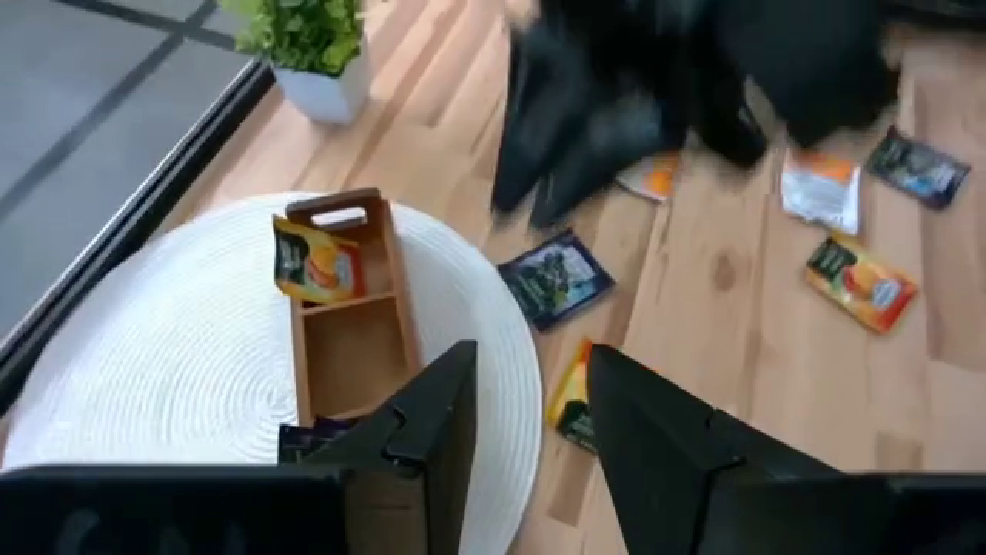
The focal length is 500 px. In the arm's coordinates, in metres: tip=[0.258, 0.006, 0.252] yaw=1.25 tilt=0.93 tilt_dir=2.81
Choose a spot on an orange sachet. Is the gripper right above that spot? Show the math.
Orange sachet: at (316, 258)
Going straight down, the gripper lands at: (509, 524)
Offset right in the picture ≈ -0.143 m
Offset up in the picture ≈ 0.175 m
Picture right, in the arm's axes = (cos(yaw), sin(yaw)) = (cos(1.25), sin(1.25)) = (0.315, 0.949)
Picture up, in the arm's axes = (-sin(yaw), cos(yaw)) = (-0.949, 0.315)
Move = offset right × picture right + offset up × picture up = -0.143 × (0.315, 0.949) + 0.175 × (-0.949, 0.315) = (-0.211, -0.081) m
Goal = tip + move = (0.258, 0.006) + (-0.211, -0.081) = (0.047, -0.075) m
Distance to move = √((-0.211)² + (-0.081)²) = 0.226 m
Lined up (within 0.02 m)? 0.226 ≥ 0.02, so no
